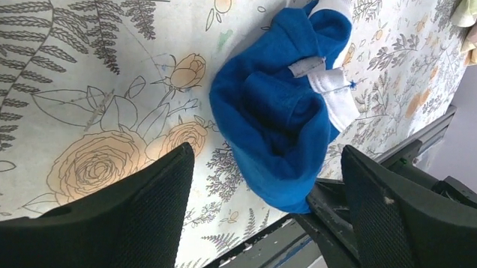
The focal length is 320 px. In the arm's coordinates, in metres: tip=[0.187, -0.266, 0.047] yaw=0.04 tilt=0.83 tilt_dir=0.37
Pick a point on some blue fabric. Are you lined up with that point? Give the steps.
Blue fabric: pixel (279, 132)
Where the gripper would land if lowered straight down: (257, 141)
Error right in the image ≈ 0.011 m
Error up in the image ≈ 0.002 m
Image right, in the arm's axes = (cos(yaw), sin(yaw)) = (cos(0.04), sin(0.04)) = (0.999, 0.040)
Image up, in the arm's axes = (-sin(yaw), cos(yaw)) = (-0.040, 0.999)
Move = error right × image right + error up × image up = 0.011 × (0.999, 0.040) + 0.002 × (-0.040, 0.999) = (0.011, 0.002) m
Goal = tip + move = (0.187, -0.266) + (0.011, 0.002) = (0.198, -0.264) m
Length of the move = √(0.011² + 0.002²) = 0.011 m
Lined up (within 0.02 m)? 0.011 < 0.02, so yes
